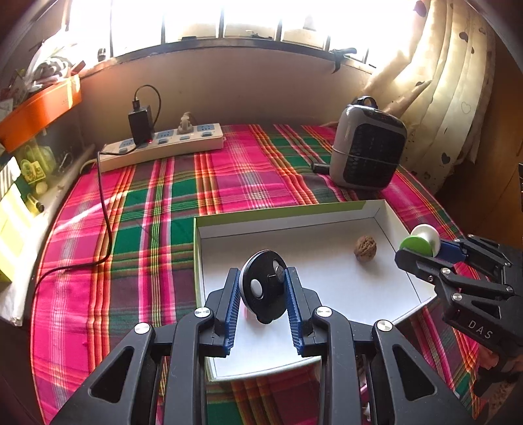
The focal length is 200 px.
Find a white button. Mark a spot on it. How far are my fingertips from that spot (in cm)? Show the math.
Where the fingertips would meet: at (261, 274), depth ≈ 13.1 cm
White button: at (256, 287), depth ≈ 10.3 cm
Forward = object depth - fingertip depth = 10.3 - 13.1 = -2.8 cm
Right of the fingertips ≈ -0.2 cm
Down from the fingertips ≈ 0.0 cm
Distance = sqrt(forward^2 + right^2 + down^2) = sqrt((-2.8)^2 + (-0.2)^2 + 0.0^2) = 2.8 cm
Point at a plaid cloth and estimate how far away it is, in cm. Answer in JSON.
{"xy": [147, 229], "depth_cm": 21.4}
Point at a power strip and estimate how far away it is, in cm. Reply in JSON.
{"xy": [163, 147], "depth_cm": 30.7}
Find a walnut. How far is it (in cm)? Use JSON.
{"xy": [365, 248], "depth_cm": 19.7}
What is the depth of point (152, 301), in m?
0.160
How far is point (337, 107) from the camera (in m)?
0.486
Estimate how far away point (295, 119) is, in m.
0.497
